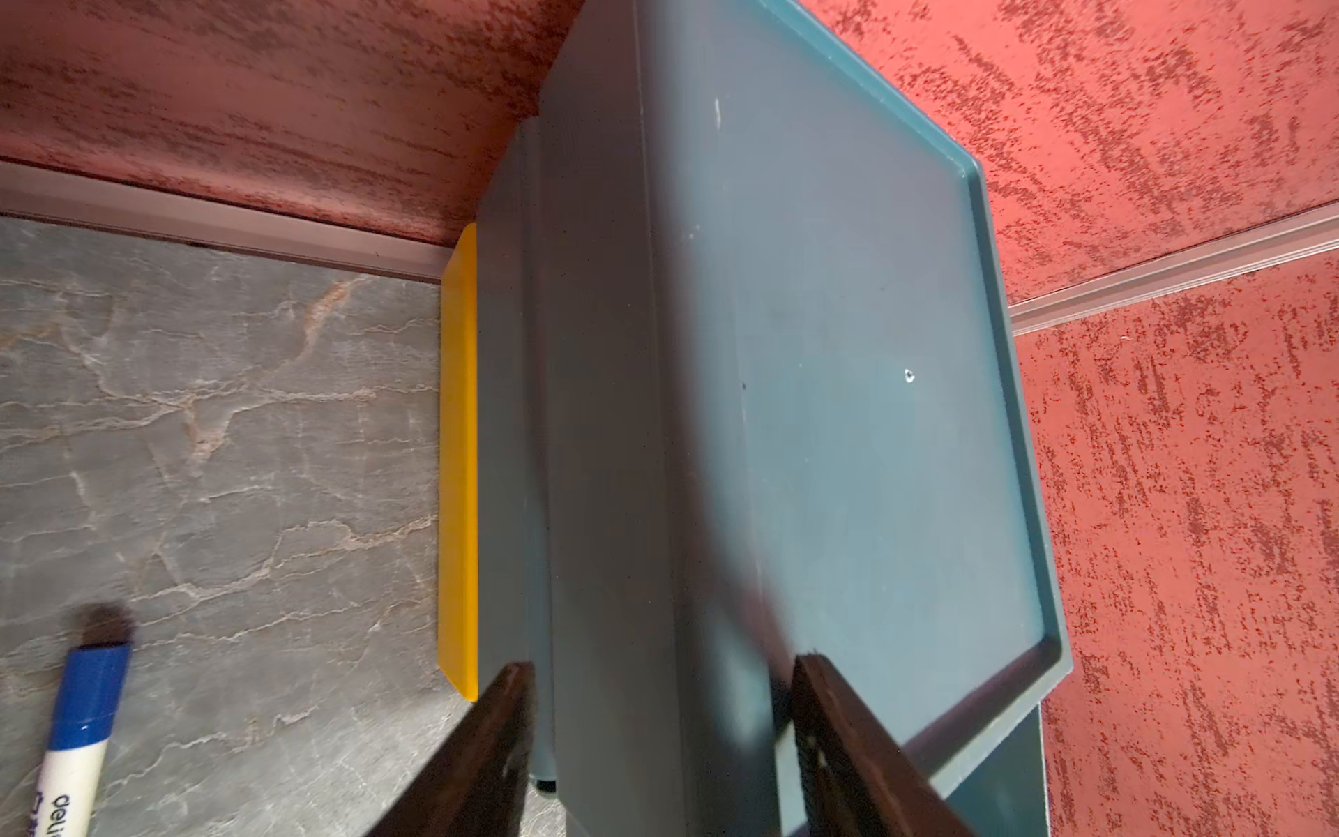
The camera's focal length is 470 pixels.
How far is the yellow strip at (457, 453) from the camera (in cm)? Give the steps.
Actual size: about 19.8 cm
Endpoints: (457, 244), (458, 690)
Apparent size = sqrt((458 - 457)^2 + (690 - 244)^2) = 446 px
Distance from the camera = focal length * actual size / apparent size = 470 * 19.8 / 446 = 20.9 cm
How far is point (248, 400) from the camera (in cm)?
22.4
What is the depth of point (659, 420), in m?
0.09
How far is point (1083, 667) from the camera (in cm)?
57.5
